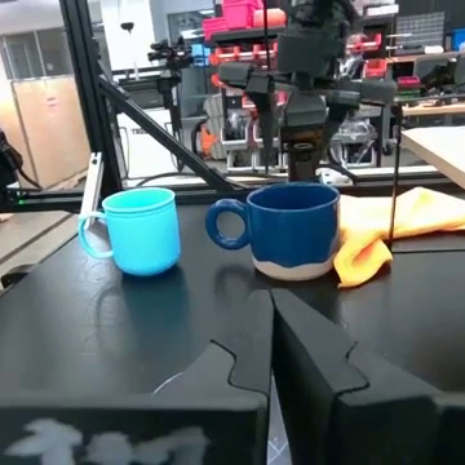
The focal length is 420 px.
**Question:** To set a block down between the light blue mug located at (138,215) and the handle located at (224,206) in the image, which side of the light blue mug located at (138,215) should it go on, right or left?
**Answer:** right

**Question:** Suppose the picture is rotated 270 degrees counterclockwise. Is the light blue mug located at (138,215) then in the top or bottom half?
**Answer:** top

**Question:** If this photo were printed on thin paper and viewed from the back against a light, which side would the yellow-orange cloth located at (430,212) be on, left or right?
**Answer:** left

